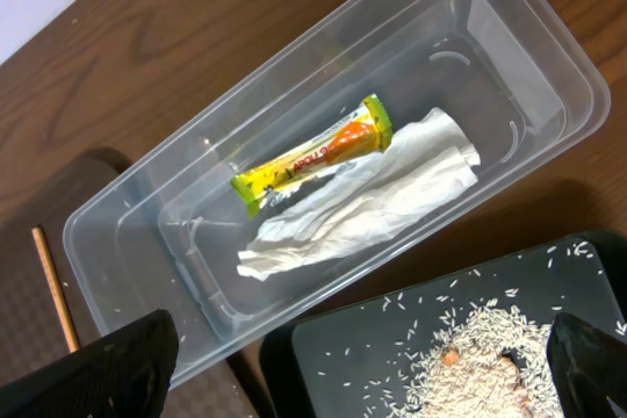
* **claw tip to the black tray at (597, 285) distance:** 24.6 cm.
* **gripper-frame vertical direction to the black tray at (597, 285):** Down.
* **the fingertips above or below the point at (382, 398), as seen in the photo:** Above.
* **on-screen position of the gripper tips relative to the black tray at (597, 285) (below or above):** Below.
